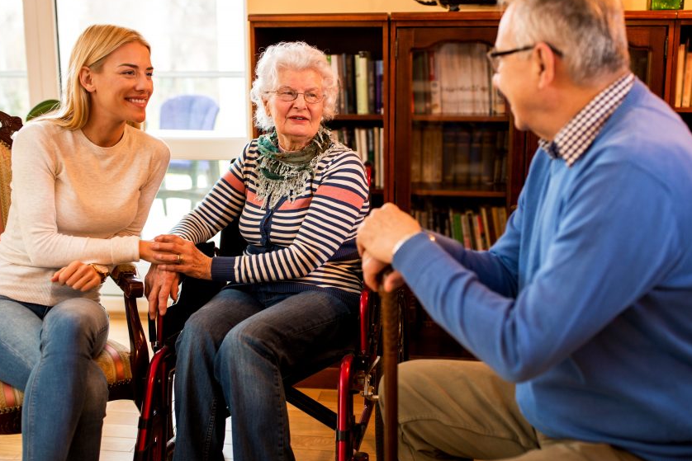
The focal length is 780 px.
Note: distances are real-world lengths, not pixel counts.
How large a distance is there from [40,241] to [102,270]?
17 cm

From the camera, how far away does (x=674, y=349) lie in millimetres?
1148

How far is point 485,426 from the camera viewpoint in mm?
1501

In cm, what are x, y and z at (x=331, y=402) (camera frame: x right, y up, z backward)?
(-5, -63, -286)

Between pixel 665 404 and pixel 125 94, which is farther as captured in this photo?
pixel 125 94

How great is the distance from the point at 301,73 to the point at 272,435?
969 mm

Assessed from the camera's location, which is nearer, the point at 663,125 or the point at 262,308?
the point at 663,125

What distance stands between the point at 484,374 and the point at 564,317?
514 mm

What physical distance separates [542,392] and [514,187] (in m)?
1.81

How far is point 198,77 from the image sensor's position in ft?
12.3

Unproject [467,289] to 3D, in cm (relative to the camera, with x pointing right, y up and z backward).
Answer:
(18, -9, -118)

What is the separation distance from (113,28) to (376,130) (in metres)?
1.19

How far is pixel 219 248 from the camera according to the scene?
7.61 feet

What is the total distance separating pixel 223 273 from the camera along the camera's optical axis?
2068 millimetres

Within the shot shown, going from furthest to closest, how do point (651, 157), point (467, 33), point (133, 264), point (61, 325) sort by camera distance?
point (467, 33) > point (133, 264) > point (61, 325) > point (651, 157)

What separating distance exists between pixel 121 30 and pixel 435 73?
1.26 meters

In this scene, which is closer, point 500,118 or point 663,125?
point 663,125

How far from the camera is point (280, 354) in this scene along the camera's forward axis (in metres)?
1.86

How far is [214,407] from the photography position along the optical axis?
1873 mm

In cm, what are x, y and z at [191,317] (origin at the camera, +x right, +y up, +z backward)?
(-38, -22, -197)

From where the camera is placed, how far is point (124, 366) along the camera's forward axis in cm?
197

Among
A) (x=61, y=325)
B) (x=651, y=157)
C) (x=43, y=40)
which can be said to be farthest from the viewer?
(x=43, y=40)

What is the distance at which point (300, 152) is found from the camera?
84.6 inches
